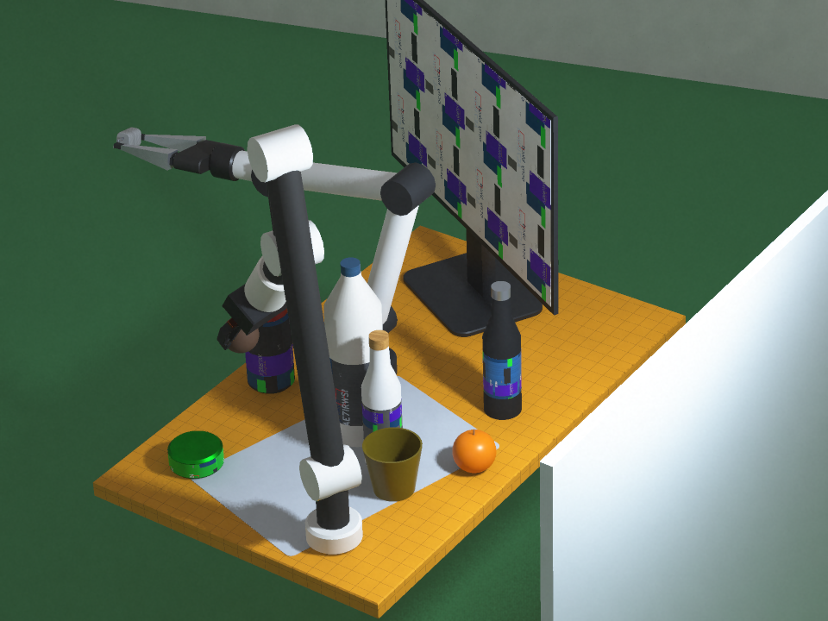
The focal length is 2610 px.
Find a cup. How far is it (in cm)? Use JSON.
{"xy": [392, 462], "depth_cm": 386.7}
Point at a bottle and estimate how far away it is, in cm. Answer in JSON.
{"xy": [350, 344], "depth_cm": 393.4}
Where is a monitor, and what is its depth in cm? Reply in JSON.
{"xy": [474, 168], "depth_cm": 422.1}
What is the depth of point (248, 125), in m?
6.176
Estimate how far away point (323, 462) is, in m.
3.754
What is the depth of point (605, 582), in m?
3.613
